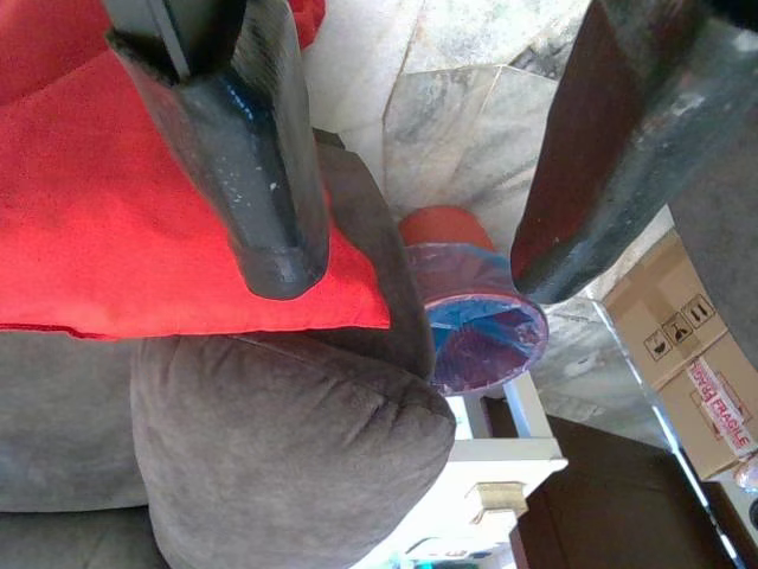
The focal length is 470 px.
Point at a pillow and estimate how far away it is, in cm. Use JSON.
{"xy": [288, 449], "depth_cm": 32.3}
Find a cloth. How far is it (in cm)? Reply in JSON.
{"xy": [114, 249], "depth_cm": 26.3}
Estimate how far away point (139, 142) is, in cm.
28.8
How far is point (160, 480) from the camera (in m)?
0.399
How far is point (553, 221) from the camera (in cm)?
8.3
